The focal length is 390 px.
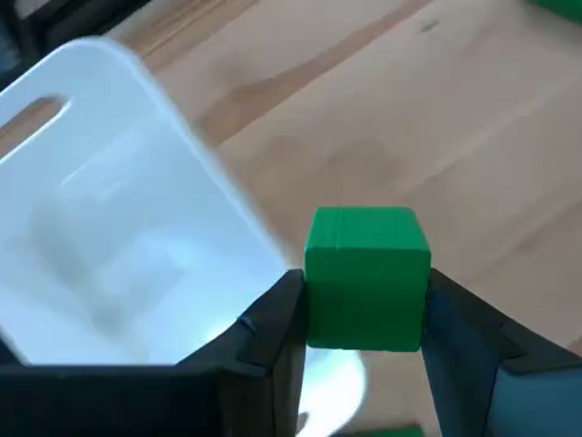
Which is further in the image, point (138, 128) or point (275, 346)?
point (138, 128)

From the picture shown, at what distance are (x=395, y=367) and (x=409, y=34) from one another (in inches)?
8.07

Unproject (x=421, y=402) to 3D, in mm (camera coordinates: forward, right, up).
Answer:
(240, 83, -116)

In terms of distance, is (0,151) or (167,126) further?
(167,126)

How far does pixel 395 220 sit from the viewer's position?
0.106 metres

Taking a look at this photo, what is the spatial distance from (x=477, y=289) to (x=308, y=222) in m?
0.113

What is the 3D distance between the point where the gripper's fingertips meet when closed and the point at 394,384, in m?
0.164

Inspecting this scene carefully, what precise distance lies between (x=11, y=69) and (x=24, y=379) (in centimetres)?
25.0

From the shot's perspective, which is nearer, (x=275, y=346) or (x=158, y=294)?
(x=275, y=346)

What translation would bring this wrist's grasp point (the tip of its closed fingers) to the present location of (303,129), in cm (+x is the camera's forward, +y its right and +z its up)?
(13.3, -1.2, 7.4)

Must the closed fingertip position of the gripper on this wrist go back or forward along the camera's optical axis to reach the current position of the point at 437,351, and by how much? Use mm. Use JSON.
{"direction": "back", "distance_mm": 27}

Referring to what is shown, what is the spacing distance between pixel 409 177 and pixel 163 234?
0.155 m

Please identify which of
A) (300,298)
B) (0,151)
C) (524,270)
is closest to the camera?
(300,298)

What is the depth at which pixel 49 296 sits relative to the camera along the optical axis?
0.237 m

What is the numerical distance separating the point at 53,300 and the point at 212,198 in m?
0.107

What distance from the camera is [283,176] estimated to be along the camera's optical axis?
0.798 feet

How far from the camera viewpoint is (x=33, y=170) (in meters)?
0.226

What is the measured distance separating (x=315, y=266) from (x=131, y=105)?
18.0 cm

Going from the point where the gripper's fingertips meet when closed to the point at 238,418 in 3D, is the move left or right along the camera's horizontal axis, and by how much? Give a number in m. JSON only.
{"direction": "left", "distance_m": 0.026}

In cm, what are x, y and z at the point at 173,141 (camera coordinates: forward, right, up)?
(24.6, -7.0, 4.7)

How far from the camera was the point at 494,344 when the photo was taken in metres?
0.063

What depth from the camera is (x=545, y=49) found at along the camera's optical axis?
0.224 meters

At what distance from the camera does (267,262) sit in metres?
0.244

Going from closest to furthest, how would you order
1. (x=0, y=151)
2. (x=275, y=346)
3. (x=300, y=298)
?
(x=275, y=346) → (x=300, y=298) → (x=0, y=151)

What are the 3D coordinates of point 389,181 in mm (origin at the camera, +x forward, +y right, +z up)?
(237, 61, 23)

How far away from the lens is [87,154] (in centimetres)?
24.4

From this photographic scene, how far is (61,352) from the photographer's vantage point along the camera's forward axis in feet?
0.707
